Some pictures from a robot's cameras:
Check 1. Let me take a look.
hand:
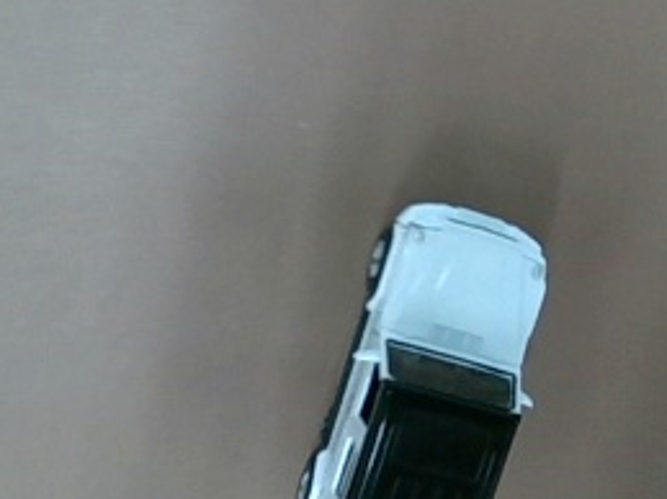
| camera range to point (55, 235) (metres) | 0.31 |
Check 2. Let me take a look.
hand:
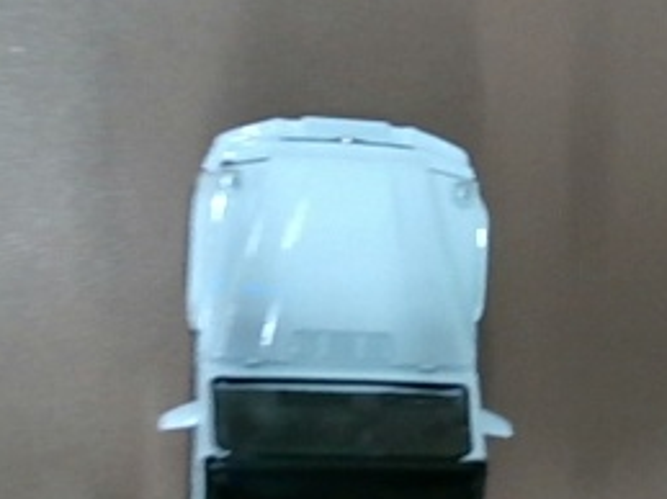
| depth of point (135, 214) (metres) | 0.19 |
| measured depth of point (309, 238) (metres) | 0.17 |
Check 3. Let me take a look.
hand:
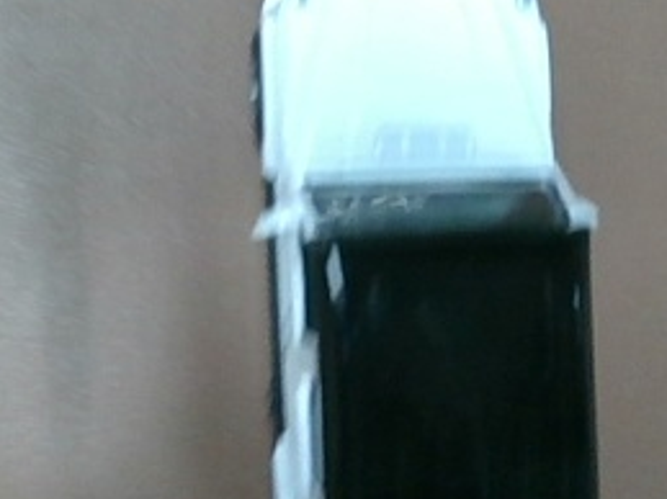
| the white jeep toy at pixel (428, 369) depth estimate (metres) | 0.13 |
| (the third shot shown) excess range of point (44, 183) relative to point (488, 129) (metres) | 0.04 |
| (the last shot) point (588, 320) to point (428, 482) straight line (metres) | 0.03 |
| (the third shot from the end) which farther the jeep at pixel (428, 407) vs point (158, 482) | point (158, 482) |
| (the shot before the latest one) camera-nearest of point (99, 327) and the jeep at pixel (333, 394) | jeep at pixel (333, 394) |
